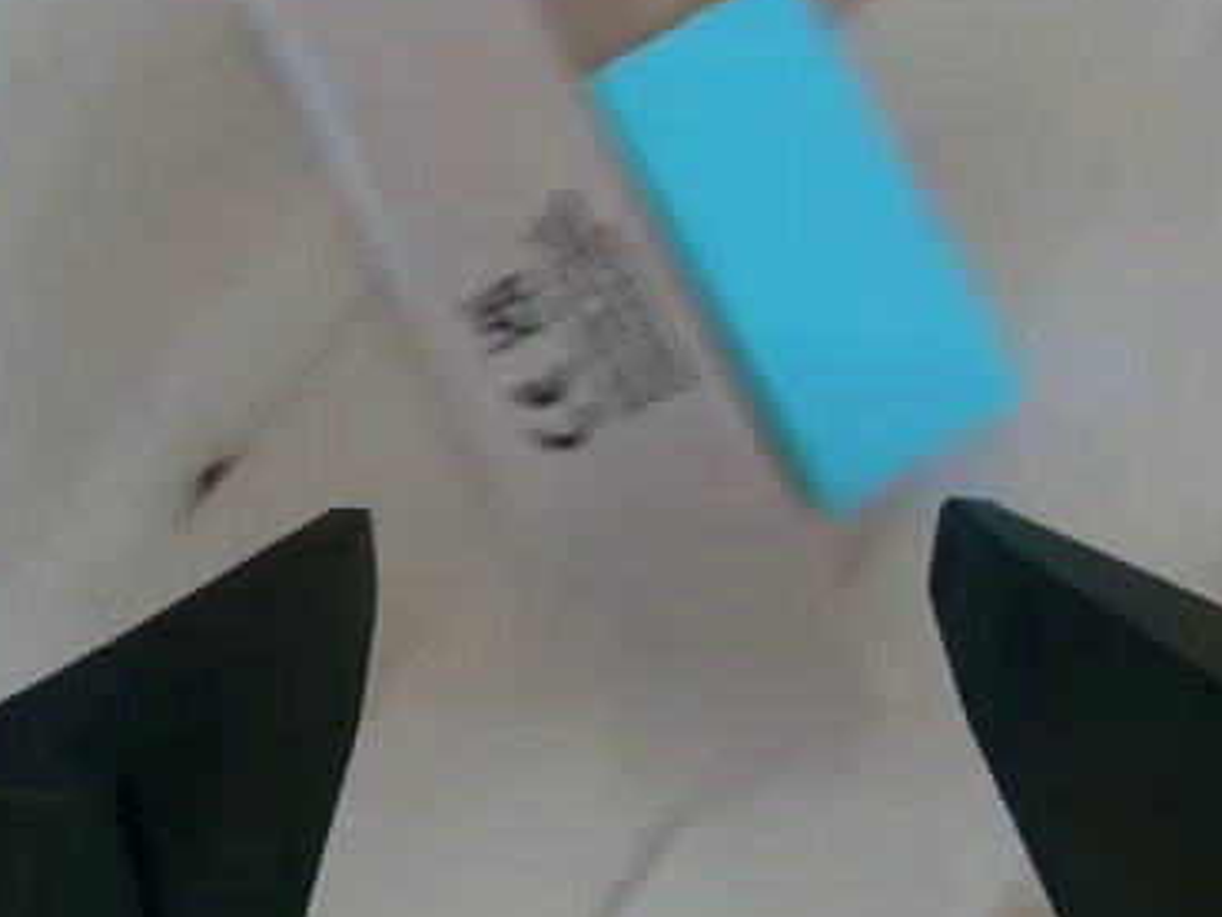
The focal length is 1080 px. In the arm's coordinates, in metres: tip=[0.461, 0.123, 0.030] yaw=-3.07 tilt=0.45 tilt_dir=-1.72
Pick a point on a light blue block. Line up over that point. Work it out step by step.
Light blue block: at (808, 247)
Spot straight below the gripper: (605, 531)
Gap right in the image ≈ 0.024 m
Gap up in the image ≈ 0.035 m
Image right, in the arm's axes = (cos(yaw), sin(yaw)) = (cos(-3.07), sin(-3.07)) = (-0.997, -0.072)
Image up, in the arm's axes = (-sin(yaw), cos(yaw)) = (0.072, -0.997)
Move = gap right × image right + gap up × image up = 0.024 × (-0.997, -0.072) + 0.035 × (0.072, -0.997) = (-0.021, -0.037) m
Goal = tip + move = (0.461, 0.123) + (-0.021, -0.037) = (0.440, 0.086) m
Length of the move = √((-0.021)² + (-0.037)²) = 0.043 m
Lined up to begin with (within 0.02 m)? 0.043 ≥ 0.02, so no
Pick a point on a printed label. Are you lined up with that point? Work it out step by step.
Printed label: at (612, 317)
Spot straight below the gripper: (605, 531)
Gap right in the image ≈ 0.001 m
Gap up in the image ≈ 0.028 m
Image right, in the arm's axes = (cos(yaw), sin(yaw)) = (cos(-3.07), sin(-3.07)) = (-0.997, -0.072)
Image up, in the arm's axes = (-sin(yaw), cos(yaw)) = (0.072, -0.997)
Move = gap right × image right + gap up × image up = 0.001 × (-0.997, -0.072) + 0.028 × (0.072, -0.997) = (0.001, -0.028) m
Goal = tip + move = (0.461, 0.123) + (0.001, -0.028) = (0.462, 0.095) m
Length of the move = √(0.001² + (-0.028)²) = 0.028 m
Lined up (within 0.02 m)? 0.028 ≥ 0.02, so no
